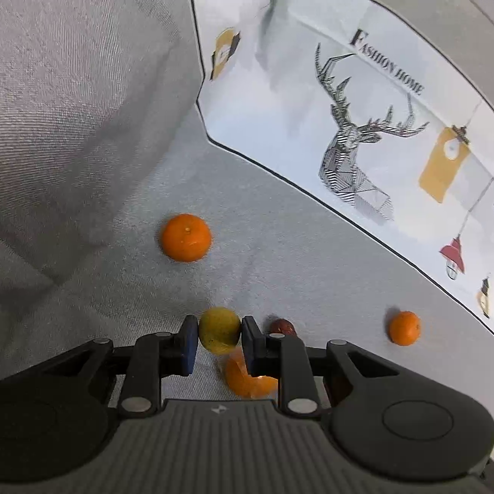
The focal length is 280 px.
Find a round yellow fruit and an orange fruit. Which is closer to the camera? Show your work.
Round yellow fruit: at (220, 325), depth ≈ 14.0 cm
Orange fruit: at (186, 239), depth ≈ 20.6 cm
Comparison: 14.0 < 20.6
Closer: round yellow fruit
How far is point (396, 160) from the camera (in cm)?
32.6
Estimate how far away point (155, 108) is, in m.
0.188
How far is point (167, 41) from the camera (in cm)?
15.3
